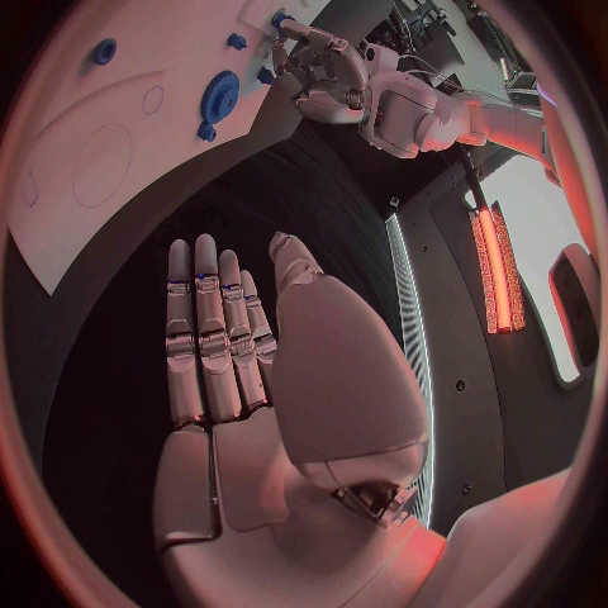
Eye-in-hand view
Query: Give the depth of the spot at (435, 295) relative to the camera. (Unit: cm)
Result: about 135.6 cm
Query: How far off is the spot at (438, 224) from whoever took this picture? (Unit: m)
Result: about 1.588 m
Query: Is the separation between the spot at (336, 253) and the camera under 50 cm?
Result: no
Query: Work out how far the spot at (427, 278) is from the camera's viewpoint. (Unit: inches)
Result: about 59.4 in
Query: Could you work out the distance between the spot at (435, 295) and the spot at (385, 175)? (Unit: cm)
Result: about 174.3 cm
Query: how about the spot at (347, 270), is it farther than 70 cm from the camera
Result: yes
